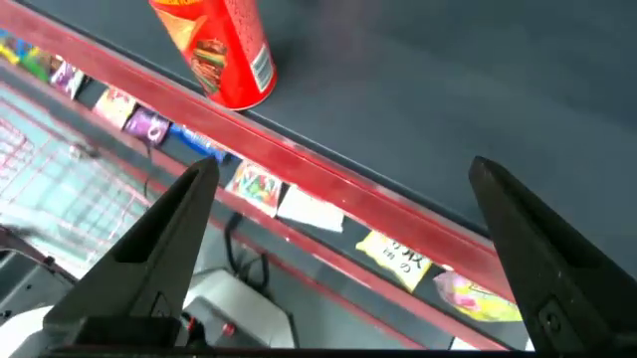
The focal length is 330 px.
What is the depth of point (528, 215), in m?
0.09
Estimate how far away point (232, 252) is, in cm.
106.8
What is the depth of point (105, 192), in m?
1.36
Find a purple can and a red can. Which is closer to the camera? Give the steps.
Purple can: pixel (146, 125), depth ≈ 76.7 cm
Red can: pixel (215, 29), depth ≈ 20.2 cm
Compare the depths: 20.2 < 76.7
Answer: red can
